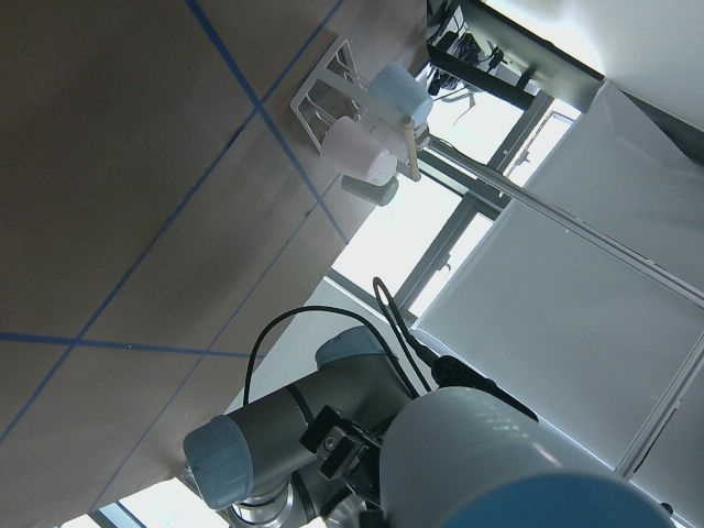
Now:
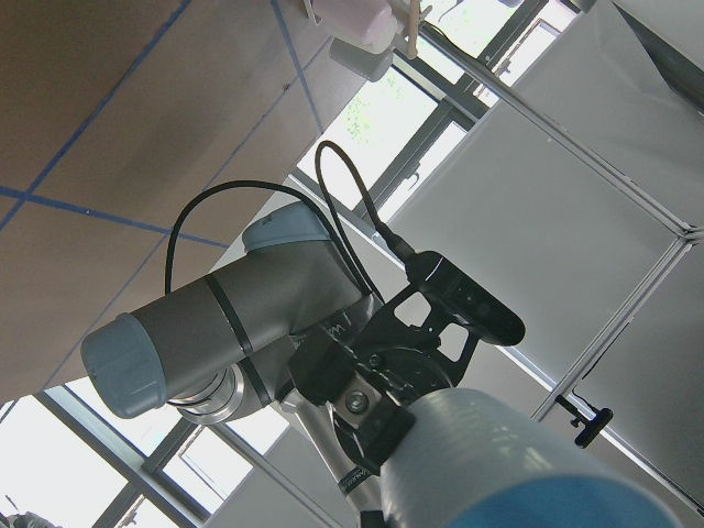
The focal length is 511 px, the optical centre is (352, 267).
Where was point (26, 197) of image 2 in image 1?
[76, 342]
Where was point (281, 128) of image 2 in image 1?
[306, 246]
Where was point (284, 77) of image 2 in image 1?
[304, 206]
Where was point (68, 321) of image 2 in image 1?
[114, 446]
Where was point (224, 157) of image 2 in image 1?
[254, 280]
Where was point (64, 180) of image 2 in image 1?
[109, 324]
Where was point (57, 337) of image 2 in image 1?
[104, 461]
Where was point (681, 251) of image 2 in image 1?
out of view
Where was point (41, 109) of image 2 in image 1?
[89, 270]
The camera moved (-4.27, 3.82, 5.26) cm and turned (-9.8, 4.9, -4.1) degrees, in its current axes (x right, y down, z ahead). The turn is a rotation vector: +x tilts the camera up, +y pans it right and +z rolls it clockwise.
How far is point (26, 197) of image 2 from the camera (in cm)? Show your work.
In image 1: (76, 342)
Lens distortion: small
With the camera's turn undone = (76, 342) rotated by (9.8, -4.9, 4.1) degrees = (17, 233)
Shift in y = 233 - 197 = 36 px
Pixels from centre = 233 - 267 = -34 px
Depth = (focal length * move down - pixels from centre * move ahead) / shift = (511 * 3.82 - (-34) * 5.26) / 36 = (1952.02 - (-178.84)) / 36 = 2130.86 / 36 = 59.2 cm
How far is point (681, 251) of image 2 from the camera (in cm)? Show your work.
In image 1: out of view, so can't triangulate
Depth ≈ 129.5 cm
